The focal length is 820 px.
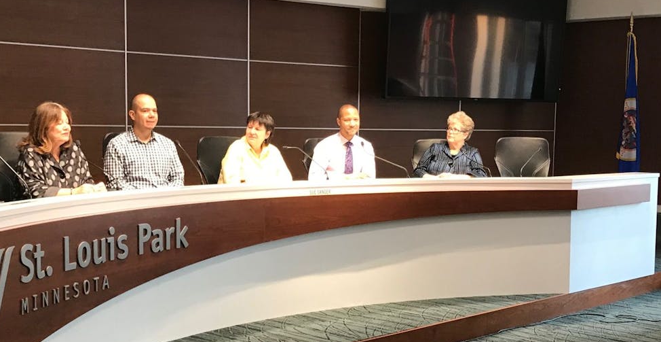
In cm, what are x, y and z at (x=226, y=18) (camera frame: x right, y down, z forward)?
(-91, -133, 726)

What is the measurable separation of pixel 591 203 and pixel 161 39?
3705mm

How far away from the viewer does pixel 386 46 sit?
319 inches

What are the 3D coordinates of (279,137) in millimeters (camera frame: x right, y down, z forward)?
(-472, -313, 7642)

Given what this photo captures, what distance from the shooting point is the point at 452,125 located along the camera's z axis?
558cm

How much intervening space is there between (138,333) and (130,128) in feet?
10.5

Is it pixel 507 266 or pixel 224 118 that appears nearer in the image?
pixel 507 266

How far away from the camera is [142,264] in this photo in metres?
3.68

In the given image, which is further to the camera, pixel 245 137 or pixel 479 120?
pixel 479 120

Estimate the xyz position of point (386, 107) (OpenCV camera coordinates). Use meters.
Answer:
(0.57, -0.64, 8.33)

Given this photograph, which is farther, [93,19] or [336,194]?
[93,19]

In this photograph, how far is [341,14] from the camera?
8.00m

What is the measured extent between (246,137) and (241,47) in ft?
7.90

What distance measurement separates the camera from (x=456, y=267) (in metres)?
5.16

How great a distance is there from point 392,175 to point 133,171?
401 cm

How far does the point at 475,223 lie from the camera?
5.18m

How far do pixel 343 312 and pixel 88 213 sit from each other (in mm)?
1854

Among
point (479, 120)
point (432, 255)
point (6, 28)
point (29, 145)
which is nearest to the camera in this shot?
point (29, 145)

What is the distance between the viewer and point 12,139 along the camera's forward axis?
15.6 feet

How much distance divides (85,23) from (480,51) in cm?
383

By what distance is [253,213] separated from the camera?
14.0 ft

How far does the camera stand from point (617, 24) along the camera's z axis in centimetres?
851

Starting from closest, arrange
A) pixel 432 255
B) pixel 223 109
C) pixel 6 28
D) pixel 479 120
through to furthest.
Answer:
pixel 432 255
pixel 6 28
pixel 223 109
pixel 479 120
